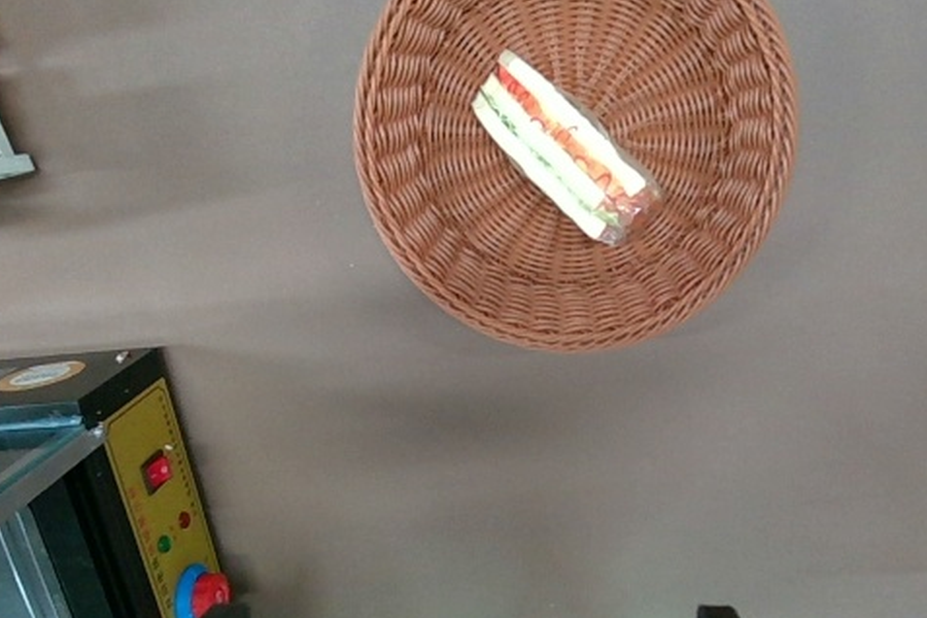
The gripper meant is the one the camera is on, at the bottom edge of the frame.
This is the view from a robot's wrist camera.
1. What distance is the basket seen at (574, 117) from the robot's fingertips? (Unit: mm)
364 mm
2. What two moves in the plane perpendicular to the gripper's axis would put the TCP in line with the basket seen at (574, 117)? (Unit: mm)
right by 37 mm, up by 158 mm
